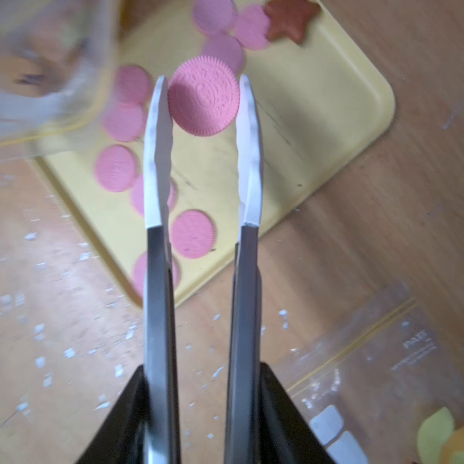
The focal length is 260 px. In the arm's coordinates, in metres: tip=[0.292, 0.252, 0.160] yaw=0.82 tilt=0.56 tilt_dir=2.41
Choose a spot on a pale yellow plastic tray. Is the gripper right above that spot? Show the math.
Pale yellow plastic tray: at (321, 100)
Where the gripper would land: (199, 304)
Error right in the picture: about 0.118 m
Error up in the picture: about 0.183 m
Picture right, in the arm's axes = (cos(yaw), sin(yaw)) = (cos(0.82), sin(0.82)) = (0.682, 0.731)
Picture up, in the arm's axes = (-sin(yaw), cos(yaw)) = (-0.731, 0.682)
Move = error right * picture right + error up * picture up = 0.118 * (0.682, 0.731) + 0.183 * (-0.731, 0.682) = (-0.053, 0.211) m
New position = tip + move = (0.292, 0.252) + (-0.053, 0.211) = (0.239, 0.463) m
Distance to move = sqrt((-0.053)^2 + 0.211^2) = 0.218 m
Lined up (within 0.02 m)? 0.218 >= 0.02, so no
